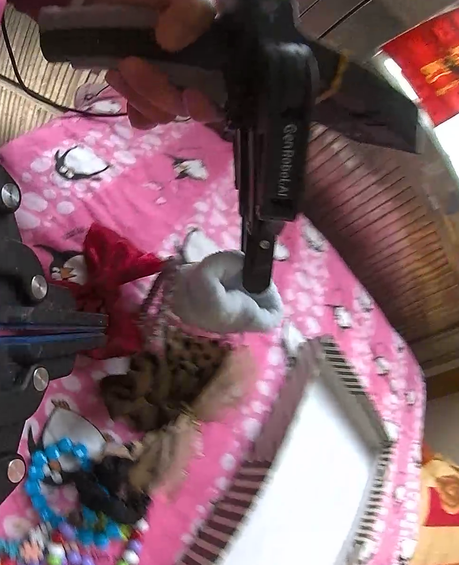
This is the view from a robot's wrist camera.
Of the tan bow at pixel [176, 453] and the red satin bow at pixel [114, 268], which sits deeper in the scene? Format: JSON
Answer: {"value": "red satin bow"}
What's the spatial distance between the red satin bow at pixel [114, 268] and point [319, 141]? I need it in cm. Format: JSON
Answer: {"value_cm": 46}
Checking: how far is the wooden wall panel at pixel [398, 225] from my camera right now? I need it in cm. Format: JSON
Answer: {"value_cm": 52}
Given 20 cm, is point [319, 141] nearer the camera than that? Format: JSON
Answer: {"value": false}
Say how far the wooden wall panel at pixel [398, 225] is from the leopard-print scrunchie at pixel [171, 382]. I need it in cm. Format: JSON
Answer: {"value_cm": 55}
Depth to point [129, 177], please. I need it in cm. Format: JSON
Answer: {"value_cm": 25}
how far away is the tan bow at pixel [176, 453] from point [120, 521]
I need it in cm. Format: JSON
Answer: {"value_cm": 5}
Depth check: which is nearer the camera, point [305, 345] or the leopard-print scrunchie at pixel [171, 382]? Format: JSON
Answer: {"value": "leopard-print scrunchie at pixel [171, 382]"}
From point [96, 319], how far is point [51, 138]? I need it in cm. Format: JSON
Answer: {"value_cm": 22}
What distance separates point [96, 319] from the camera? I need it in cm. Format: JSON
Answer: {"value_cm": 10}
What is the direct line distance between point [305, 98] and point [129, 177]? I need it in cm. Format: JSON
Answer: {"value_cm": 20}
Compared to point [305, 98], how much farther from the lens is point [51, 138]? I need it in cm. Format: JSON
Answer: {"value_cm": 12}
